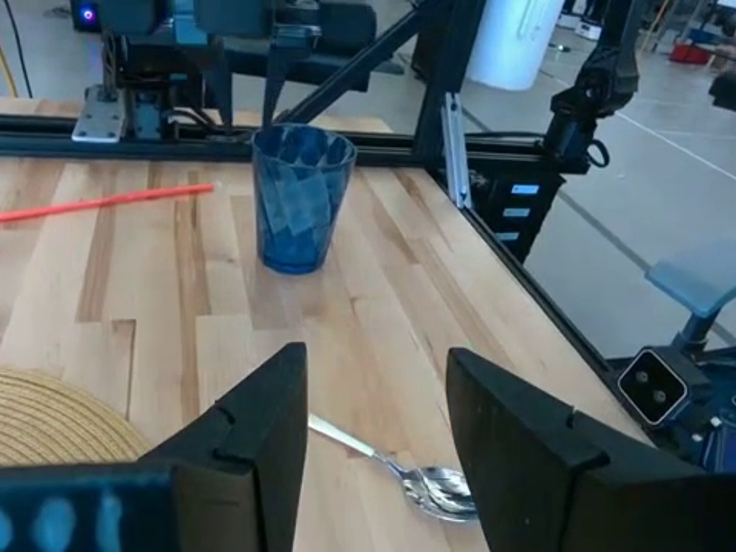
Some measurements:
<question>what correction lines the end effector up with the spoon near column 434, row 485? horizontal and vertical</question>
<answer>Slide 49 millimetres right and 168 millimetres down.</answer>
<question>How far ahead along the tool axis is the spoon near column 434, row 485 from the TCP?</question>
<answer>About 149 millimetres along the axis.</answer>
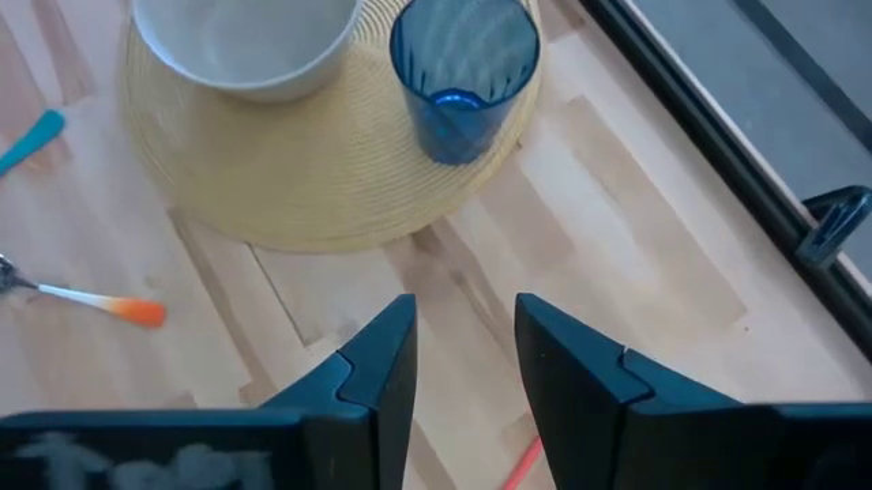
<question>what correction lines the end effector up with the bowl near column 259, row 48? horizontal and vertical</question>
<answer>Slide 167 millimetres left and 81 millimetres up.</answer>
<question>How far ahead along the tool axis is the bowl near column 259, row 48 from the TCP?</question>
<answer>About 326 millimetres along the axis.</answer>
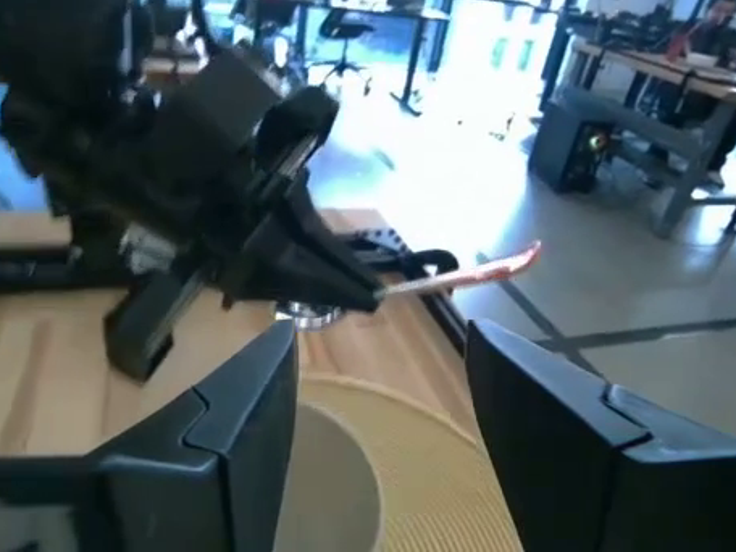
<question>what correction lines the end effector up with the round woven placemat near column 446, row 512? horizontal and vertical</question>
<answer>Slide 65 millimetres right and 268 millimetres down.</answer>
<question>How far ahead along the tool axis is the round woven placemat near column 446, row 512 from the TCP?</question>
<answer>About 213 millimetres along the axis.</answer>
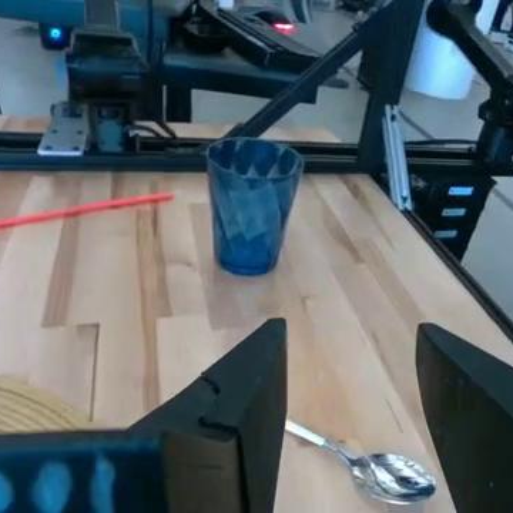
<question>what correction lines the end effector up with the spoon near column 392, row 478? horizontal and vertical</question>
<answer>Slide 40 millimetres right and 181 millimetres down.</answer>
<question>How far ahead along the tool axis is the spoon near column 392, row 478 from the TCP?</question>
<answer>About 138 millimetres along the axis.</answer>
